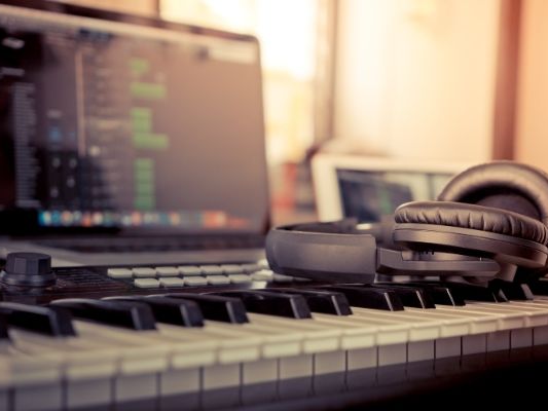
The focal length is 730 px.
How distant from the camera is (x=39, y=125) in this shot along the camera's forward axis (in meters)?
0.93

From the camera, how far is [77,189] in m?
0.96

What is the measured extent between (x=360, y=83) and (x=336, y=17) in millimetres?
218

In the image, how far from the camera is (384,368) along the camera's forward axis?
0.53 m

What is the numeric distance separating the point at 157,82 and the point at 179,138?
85mm

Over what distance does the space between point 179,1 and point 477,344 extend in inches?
50.4

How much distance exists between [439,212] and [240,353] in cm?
28

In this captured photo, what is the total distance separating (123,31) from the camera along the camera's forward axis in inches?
40.1

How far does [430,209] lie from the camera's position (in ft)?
2.06

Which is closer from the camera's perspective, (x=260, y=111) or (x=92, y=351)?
(x=92, y=351)

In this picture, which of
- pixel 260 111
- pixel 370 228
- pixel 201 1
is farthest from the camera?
pixel 201 1

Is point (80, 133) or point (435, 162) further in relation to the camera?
point (435, 162)

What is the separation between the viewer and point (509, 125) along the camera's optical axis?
1.40 meters

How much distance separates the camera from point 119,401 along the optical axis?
1.29ft

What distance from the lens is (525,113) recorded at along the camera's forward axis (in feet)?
4.36

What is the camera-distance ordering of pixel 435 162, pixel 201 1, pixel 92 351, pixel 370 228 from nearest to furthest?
pixel 92 351, pixel 370 228, pixel 435 162, pixel 201 1

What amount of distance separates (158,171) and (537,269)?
0.55 metres

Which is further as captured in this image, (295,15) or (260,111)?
(295,15)

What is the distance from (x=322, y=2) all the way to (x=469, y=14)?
534 mm

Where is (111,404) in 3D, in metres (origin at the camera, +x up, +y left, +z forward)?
(-0.11, 0.09, 0.39)

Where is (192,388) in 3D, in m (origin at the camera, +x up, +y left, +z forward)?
(-0.11, 0.05, 0.43)

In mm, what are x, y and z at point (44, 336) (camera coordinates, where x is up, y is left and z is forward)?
(-74, 129, 408)

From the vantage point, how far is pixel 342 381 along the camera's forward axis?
494mm
